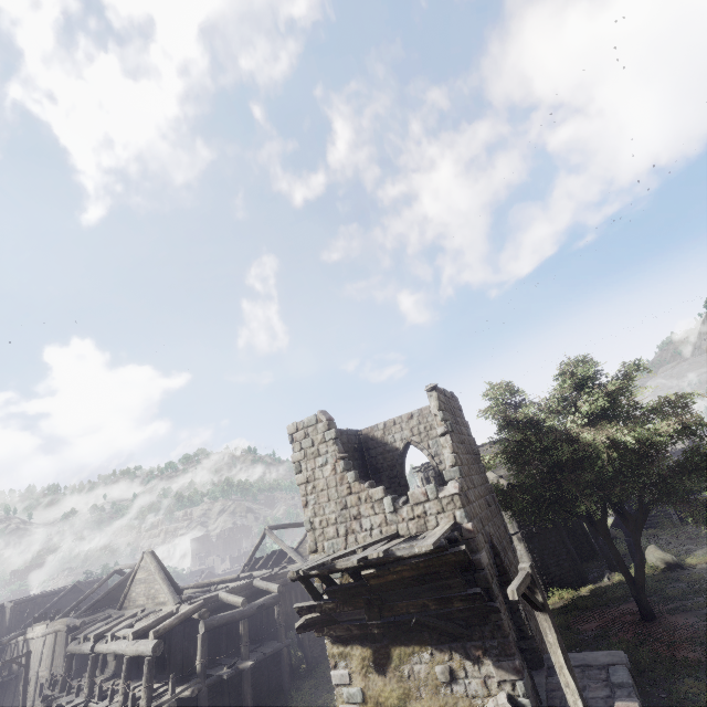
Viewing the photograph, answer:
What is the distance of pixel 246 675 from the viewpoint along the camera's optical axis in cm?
1761

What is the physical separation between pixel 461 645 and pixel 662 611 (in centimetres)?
1179

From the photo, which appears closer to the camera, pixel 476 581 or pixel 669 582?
pixel 476 581

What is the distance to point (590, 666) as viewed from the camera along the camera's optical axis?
1084 cm

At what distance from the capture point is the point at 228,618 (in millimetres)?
18203

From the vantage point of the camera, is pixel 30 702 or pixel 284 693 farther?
pixel 30 702

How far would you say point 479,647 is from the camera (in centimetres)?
980

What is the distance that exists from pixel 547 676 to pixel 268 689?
16693 mm

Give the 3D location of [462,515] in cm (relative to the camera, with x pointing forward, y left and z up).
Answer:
(1082, -333, -495)

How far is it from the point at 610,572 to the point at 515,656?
17.1 metres

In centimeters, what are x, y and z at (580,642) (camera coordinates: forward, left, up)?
(1471, -945, -1202)

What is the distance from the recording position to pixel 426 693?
33.2 ft

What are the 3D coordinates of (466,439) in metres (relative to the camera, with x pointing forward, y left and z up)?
(15.48, -4.96, -3.75)

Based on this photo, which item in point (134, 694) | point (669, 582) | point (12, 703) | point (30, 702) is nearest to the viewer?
point (134, 694)

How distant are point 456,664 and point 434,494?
4.48m

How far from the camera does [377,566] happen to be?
9.91 m

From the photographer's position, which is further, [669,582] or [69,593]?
[69,593]

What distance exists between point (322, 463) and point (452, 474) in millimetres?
4855

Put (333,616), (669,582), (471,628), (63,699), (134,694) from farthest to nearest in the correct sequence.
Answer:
(63,699)
(669,582)
(134,694)
(333,616)
(471,628)

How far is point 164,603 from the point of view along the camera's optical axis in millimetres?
19938

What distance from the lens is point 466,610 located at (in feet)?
31.9

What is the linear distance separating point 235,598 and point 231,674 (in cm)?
348

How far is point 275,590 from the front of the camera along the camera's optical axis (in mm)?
20703
